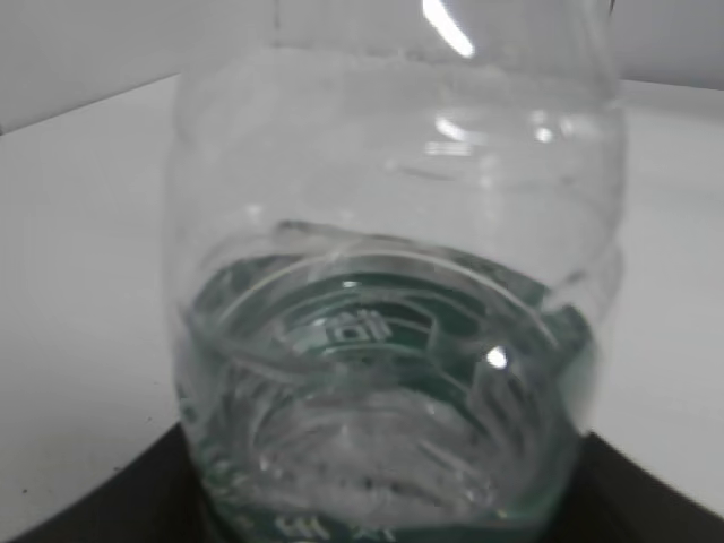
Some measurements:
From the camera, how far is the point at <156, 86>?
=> 20 inches
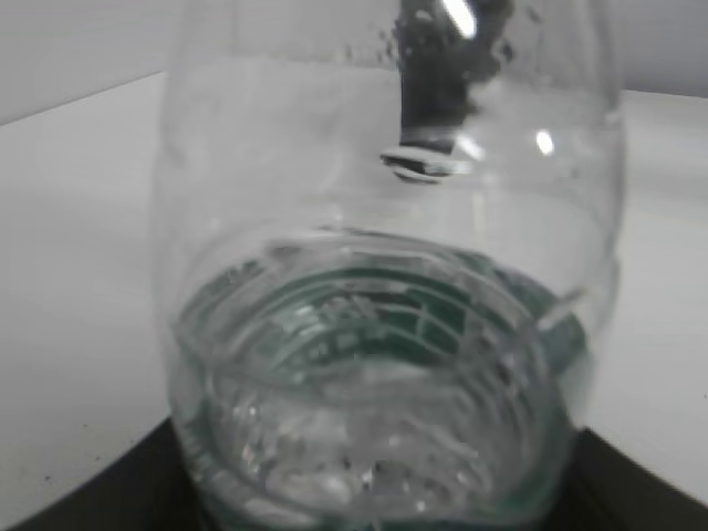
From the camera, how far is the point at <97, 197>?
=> 12 inches
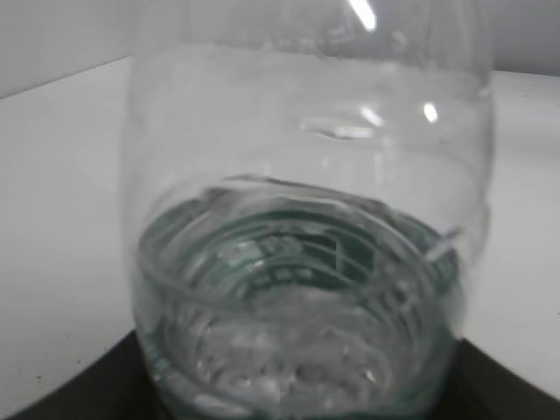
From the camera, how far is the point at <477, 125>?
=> 15 inches
